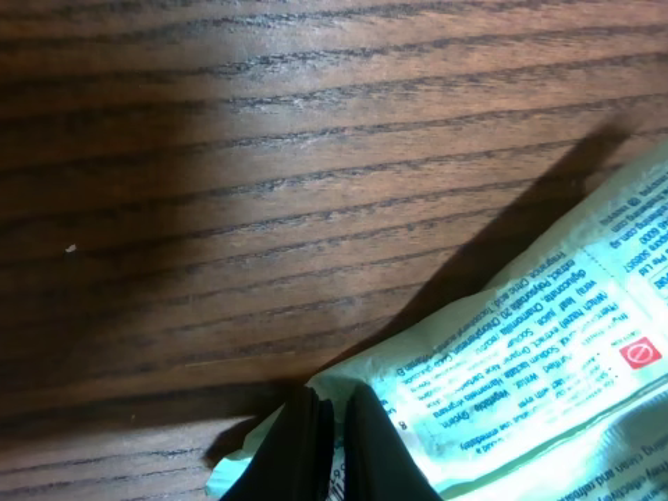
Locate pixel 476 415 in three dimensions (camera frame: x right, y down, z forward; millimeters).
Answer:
(30, 35, 96)

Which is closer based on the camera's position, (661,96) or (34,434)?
(34,434)

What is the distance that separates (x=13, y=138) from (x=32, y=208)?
0.036 ft

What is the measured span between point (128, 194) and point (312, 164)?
3.3cm

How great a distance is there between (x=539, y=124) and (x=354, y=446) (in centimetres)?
7.8

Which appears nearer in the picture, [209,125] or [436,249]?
[209,125]

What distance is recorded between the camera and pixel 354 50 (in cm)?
8.3

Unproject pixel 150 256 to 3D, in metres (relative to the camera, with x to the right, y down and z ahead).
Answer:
(-0.033, 0.001, 0.080)

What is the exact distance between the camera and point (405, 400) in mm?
96

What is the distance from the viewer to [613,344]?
0.308 ft

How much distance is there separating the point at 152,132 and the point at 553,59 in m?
0.084

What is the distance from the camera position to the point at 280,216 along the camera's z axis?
87mm

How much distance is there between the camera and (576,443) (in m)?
0.097

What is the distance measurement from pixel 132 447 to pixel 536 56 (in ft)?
0.381

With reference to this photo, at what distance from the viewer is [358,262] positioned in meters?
0.095

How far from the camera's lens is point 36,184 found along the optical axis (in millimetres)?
71

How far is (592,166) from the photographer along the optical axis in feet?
0.361

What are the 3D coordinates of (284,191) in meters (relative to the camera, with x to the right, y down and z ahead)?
(-0.009, -0.011, 0.086)

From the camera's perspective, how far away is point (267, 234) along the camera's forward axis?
87 millimetres

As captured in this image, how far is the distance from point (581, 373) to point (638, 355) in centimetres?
1.3

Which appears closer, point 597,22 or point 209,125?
point 209,125
